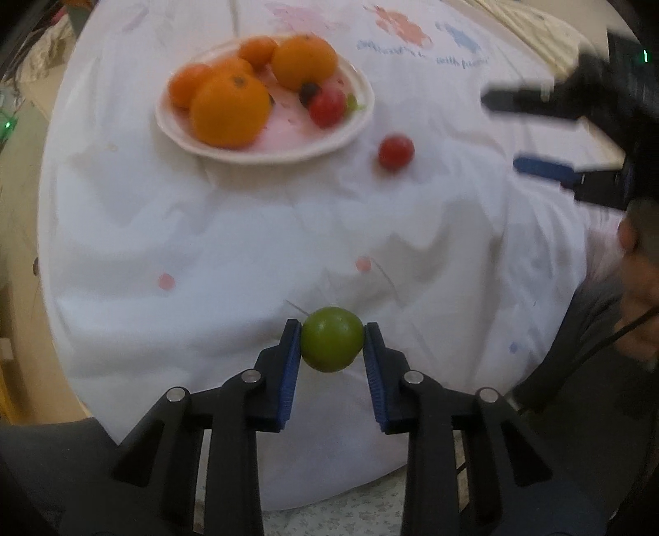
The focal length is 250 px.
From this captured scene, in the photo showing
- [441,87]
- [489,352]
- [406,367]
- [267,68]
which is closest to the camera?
[406,367]

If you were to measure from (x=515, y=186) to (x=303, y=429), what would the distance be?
11.58 inches

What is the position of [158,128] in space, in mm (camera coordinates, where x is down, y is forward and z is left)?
(-115, 154, 146)

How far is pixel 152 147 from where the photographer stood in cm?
14.9

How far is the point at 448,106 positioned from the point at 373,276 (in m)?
0.24

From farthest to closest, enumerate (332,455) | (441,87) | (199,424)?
(441,87)
(332,455)
(199,424)

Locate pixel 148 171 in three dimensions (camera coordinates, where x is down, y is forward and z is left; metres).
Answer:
(-0.071, 0.146, 0.139)

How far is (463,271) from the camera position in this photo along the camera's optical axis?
17.2 cm

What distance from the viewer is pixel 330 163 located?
0.19 metres

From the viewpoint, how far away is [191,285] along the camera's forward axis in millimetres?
141

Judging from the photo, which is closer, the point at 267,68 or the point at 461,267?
the point at 461,267

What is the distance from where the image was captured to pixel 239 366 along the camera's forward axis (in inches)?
5.19

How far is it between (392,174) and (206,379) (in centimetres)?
20.4

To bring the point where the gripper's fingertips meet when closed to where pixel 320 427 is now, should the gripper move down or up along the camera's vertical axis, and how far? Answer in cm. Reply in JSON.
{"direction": "down", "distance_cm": 6.6}

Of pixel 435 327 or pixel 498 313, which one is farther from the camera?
pixel 498 313

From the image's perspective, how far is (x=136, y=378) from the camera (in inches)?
4.46

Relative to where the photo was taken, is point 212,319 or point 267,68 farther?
point 267,68

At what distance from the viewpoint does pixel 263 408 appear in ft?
0.22

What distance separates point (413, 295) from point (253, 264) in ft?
0.35

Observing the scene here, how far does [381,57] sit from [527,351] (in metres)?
0.37

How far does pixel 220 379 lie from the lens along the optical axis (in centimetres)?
12.7

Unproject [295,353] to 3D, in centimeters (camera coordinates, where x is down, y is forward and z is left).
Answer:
(3.7, 10.0, 1.5)

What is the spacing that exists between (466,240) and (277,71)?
22.5cm

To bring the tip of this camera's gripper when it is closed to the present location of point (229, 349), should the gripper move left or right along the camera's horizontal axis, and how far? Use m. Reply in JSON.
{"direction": "left", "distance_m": 0.058}

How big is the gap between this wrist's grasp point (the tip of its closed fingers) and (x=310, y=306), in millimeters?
25

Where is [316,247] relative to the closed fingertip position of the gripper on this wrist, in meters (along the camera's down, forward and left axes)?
(-0.046, 0.037, 0.009)

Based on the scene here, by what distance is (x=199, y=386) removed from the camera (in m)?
0.12
